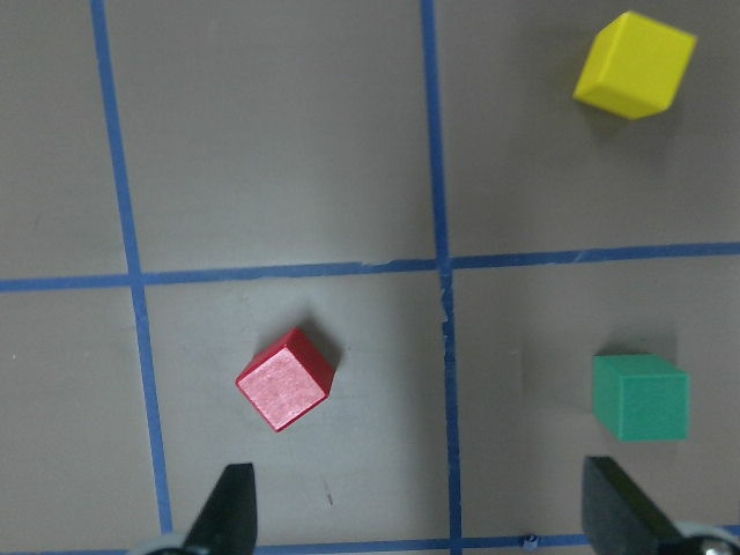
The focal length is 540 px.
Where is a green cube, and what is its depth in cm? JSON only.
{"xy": [641, 392], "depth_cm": 37.6}
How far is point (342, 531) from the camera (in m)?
0.451
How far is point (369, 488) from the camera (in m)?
0.445
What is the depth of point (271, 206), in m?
0.410
